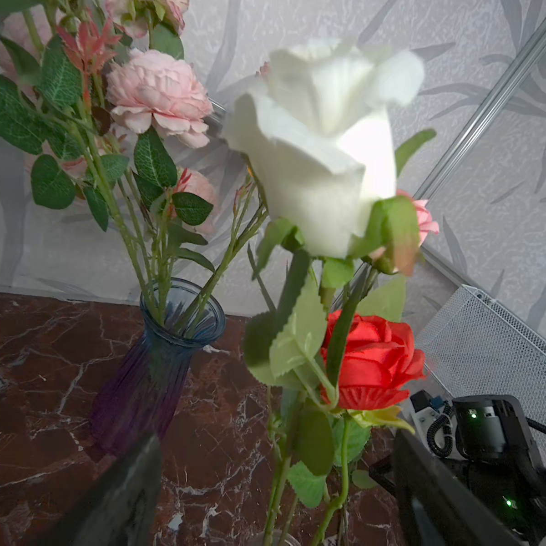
Question: Does the ribbed blue-purple vase fail to be farther from the camera than the red rose seen at (382, 362)?
Answer: no

Question: A time-of-flight sensor at the camera times light round trips. Which gives the longer round trip: the white rose seen at (309, 122) or the ribbed blue-purple vase?
Answer: the ribbed blue-purple vase

Question: If the photo were read like a map with north at the top, which of the red rose seen at (382, 362) or the white rose seen at (309, 122) would be further south?
Answer: the red rose

Question: A pointer held at the white rose seen at (309, 122) should indicate the ribbed blue-purple vase. Which way in the image does it aim horizontally, right or left?
Answer: left

Question: Tallying items from right to left across the image, does the ribbed blue-purple vase get tallied before the white rose seen at (309, 122)?
Answer: no

Question: Holding the gripper still, which way must the red rose seen at (382, 362) be shifted, right or left as the camera sees it, to end up at the gripper?
Answer: left

